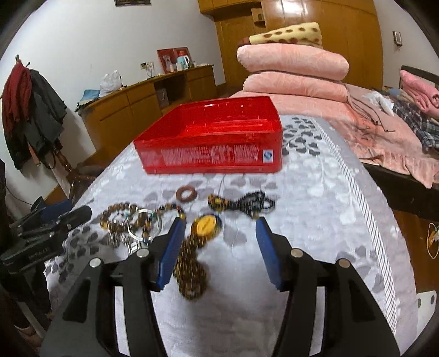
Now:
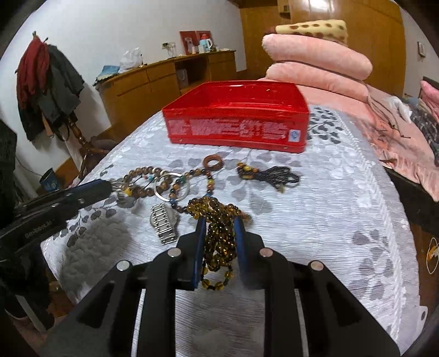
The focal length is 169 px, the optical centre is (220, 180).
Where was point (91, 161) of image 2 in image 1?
[79, 187]
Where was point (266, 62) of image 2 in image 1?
[243, 74]
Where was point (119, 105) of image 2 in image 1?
[102, 130]
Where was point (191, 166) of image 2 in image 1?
[165, 198]
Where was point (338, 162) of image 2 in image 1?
[318, 177]
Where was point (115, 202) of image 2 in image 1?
[97, 239]
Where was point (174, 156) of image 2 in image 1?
[149, 188]
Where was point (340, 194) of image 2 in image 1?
[320, 213]
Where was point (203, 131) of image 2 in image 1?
[175, 160]
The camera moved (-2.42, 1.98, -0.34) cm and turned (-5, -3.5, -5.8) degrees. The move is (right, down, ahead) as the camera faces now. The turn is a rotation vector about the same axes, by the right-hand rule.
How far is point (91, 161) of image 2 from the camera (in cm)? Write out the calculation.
Same point in image 1: (79, 187)
Lens distortion: too large to triangulate
Estimated depth ~ 125.3 cm
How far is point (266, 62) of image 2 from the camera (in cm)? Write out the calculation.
Same point in image 1: (243, 74)
Lens distortion: too large to triangulate
Estimated depth ~ 301.2 cm
